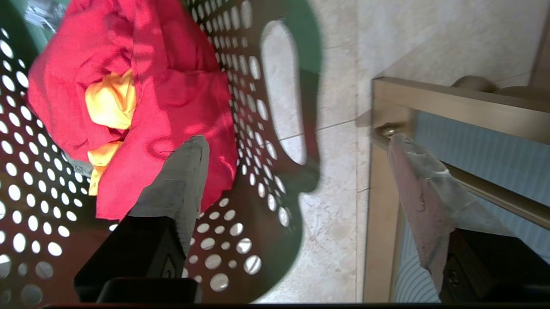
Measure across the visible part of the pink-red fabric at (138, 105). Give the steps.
Actual size ~ 24.8 cm
Edge pixels: (38, 115), (229, 96)
Apparent size = sqrt((229 - 38)**2 + (115 - 96)**2) = 192 px
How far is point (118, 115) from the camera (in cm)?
33.9
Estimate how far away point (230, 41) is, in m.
0.296
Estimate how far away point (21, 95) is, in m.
0.333
